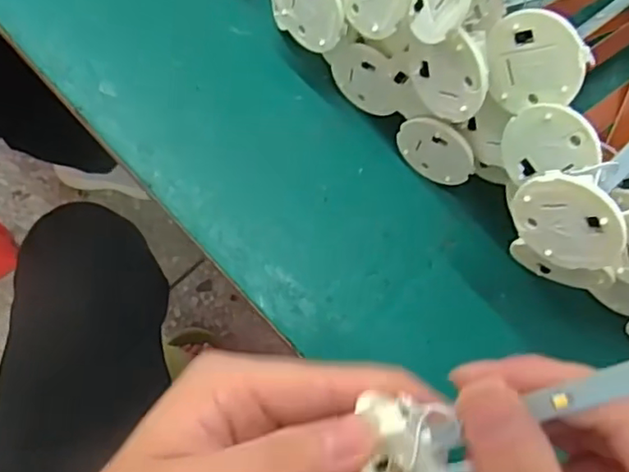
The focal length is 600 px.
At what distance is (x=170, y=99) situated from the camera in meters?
0.306

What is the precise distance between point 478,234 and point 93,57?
21.3cm

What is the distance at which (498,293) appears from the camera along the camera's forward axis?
0.989ft

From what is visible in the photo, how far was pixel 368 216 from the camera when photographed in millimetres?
304

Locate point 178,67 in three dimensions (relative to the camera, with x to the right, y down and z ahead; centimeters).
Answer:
(-7.0, -8.5, 31.2)

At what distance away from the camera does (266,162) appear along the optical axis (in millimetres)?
305

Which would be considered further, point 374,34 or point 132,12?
point 132,12

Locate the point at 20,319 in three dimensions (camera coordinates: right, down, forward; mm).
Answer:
(-263, 74, 508)

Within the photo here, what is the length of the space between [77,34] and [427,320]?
227 mm

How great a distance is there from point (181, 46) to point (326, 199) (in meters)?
0.109

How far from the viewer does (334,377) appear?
19.7 centimetres

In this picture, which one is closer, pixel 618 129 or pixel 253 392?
pixel 253 392

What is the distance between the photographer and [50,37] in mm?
304

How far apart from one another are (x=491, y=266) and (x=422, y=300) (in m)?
0.039

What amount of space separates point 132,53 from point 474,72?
0.173m

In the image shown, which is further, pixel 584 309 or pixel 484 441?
pixel 584 309

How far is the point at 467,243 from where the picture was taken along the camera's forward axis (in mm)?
307

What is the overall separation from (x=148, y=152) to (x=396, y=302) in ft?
0.469

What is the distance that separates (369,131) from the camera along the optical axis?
31.2cm

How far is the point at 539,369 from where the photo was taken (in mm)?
165

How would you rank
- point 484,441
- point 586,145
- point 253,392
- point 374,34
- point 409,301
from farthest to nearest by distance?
point 409,301
point 374,34
point 586,145
point 253,392
point 484,441

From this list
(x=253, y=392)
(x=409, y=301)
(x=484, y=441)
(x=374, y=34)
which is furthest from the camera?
(x=409, y=301)

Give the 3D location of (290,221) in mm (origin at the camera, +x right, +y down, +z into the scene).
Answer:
(-13, -7, 299)
